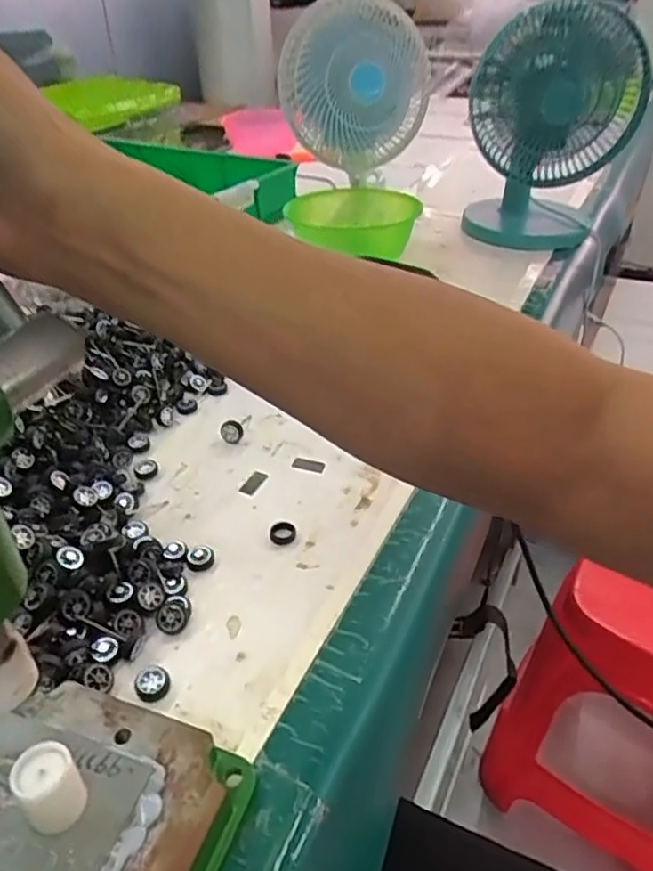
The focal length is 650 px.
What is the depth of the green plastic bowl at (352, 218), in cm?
92.9
